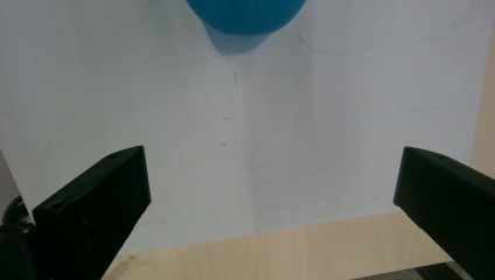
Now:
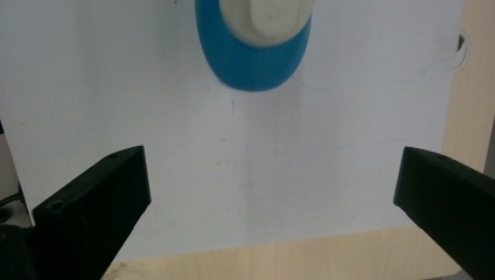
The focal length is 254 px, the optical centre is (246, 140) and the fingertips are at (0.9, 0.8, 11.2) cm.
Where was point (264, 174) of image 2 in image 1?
[274, 154]
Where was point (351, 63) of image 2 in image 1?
[369, 20]
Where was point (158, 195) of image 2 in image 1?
[161, 183]
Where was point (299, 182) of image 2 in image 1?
[313, 162]
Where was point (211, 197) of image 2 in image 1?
[218, 183]
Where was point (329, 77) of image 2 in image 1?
[344, 38]
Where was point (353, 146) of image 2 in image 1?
[373, 118]
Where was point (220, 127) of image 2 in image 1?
[222, 104]
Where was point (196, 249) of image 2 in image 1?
[206, 238]
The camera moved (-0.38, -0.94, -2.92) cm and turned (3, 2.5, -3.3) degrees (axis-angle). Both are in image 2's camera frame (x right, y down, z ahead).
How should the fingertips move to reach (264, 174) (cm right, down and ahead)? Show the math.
Match in image 1: (274, 154)
Lens distortion: small
Without the rotation = (274, 154) rotated by (-3, -2.5, 3.3) degrees = (262, 169)
Shift in y = 169 - 174 = -5 px, too small to triangulate
Depth: about 30.1 cm
Right of the camera = (x - centre x) * depth / focal length = (264 - 246) * 30.1 / 254 = 2.1 cm
Down from the camera = (y - centre y) * depth / focal length = (174 - 140) * 30.1 / 254 = 4.0 cm
Offset = (right, down, depth) - fingertips = (2.1, 4.0, 30.1) - (0.9, 0.8, 11.2) = (1.2, 3.2, 18.9) cm
Between the fingers? no
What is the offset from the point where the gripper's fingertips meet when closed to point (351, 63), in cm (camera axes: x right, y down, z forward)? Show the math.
Match in image 1: (369, 20)
Lens distortion: small
Without the rotation = (369, 20) rotated by (-3, -2.5, 3.3) degrees = (359, 45)
Shift in y = 45 - 63 = -18 px
Pixels from centre = 45 - 140 = -95 px
Depth = (focal length * move down - pixels from centre * move ahead) / shift = (254 * (-0.94) - (-95) * (-2.92)) / (-18) = (-238.76 - 277.4) / (-18) = -516.16 / (-18) = 28.7 cm
Right of the camera: about 12.0 cm
Down from the camera: about -8.8 cm
Offset = (right, down, depth) - fingertips = (12.0, -8.8, 28.7) - (0.9, 0.8, 11.2) = (11.1, -9.6, 17.5) cm
Between the fingers? no
